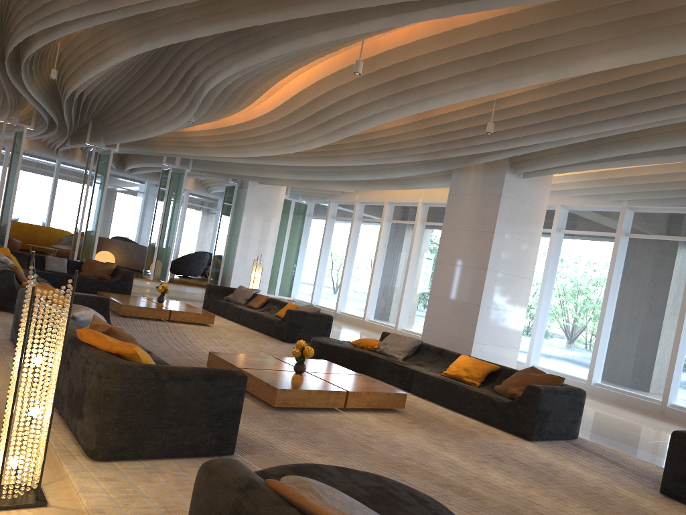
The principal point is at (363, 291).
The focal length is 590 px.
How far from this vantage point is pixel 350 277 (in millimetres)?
17412

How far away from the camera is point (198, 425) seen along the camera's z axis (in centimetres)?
380

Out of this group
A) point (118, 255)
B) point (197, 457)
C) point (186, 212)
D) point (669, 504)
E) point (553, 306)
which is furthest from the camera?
point (186, 212)

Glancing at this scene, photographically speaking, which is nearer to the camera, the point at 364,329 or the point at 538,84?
the point at 538,84

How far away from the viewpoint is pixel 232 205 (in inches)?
692

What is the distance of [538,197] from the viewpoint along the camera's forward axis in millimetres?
10441

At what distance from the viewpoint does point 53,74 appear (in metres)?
9.16

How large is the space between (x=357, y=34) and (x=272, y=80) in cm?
391

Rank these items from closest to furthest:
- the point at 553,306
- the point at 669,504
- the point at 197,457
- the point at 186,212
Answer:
1. the point at 197,457
2. the point at 669,504
3. the point at 553,306
4. the point at 186,212

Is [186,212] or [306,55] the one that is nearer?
[306,55]

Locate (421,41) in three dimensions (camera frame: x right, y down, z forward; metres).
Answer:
(0.62, -2.71, 6.44)

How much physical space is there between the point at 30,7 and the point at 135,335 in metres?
4.15

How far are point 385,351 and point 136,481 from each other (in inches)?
214

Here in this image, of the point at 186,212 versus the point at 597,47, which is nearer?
the point at 597,47

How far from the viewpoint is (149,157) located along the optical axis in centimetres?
1799

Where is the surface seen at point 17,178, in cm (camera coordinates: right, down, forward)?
(-827, -270, 1418)

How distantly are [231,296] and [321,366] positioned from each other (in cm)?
630

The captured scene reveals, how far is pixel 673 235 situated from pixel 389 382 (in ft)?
19.3

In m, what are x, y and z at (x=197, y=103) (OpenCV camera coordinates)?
(-2.61, -2.97, 9.37)

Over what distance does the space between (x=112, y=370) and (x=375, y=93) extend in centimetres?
553

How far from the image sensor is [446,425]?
6163 mm

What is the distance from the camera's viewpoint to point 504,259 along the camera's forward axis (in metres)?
10.1

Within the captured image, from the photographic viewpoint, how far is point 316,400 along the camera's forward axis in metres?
5.67
